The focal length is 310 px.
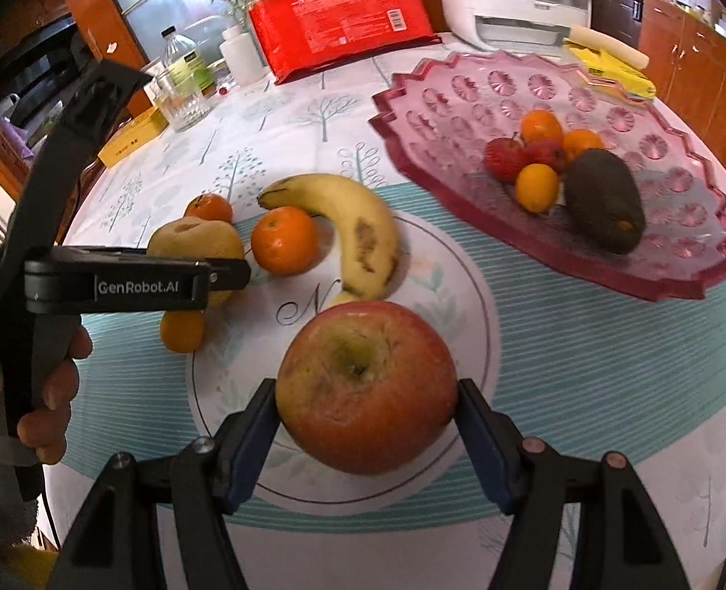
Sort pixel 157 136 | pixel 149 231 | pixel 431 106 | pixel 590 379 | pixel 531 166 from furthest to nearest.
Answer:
pixel 157 136
pixel 149 231
pixel 431 106
pixel 531 166
pixel 590 379

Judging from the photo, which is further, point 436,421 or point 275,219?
point 275,219

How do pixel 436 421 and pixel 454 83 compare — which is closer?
pixel 436 421

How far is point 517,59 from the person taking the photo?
0.680ft

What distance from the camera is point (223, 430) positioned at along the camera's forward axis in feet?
0.260

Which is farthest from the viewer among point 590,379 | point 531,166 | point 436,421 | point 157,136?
point 157,136

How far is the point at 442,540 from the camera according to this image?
0.112m

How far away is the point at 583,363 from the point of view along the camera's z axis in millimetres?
138

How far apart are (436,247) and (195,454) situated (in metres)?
0.174

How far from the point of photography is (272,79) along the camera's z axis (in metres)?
0.440

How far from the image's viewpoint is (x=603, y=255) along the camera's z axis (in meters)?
0.135

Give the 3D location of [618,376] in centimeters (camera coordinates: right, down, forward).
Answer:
(14.8, 4.6, 12.8)

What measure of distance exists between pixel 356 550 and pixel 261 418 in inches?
3.90

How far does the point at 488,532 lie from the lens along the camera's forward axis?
0.357 feet

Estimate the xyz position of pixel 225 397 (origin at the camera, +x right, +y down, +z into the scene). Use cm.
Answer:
(-8.7, 6.4, 17.2)

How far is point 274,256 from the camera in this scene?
0.184m

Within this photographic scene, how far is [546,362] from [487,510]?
8.5cm

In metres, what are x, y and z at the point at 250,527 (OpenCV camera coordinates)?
(-0.065, 0.131, 0.130)

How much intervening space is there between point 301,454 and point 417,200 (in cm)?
18.5

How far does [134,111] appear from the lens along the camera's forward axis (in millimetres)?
542

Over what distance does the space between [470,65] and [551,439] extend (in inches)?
11.83

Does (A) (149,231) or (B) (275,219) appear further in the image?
(A) (149,231)

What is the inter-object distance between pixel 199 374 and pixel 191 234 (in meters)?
0.092
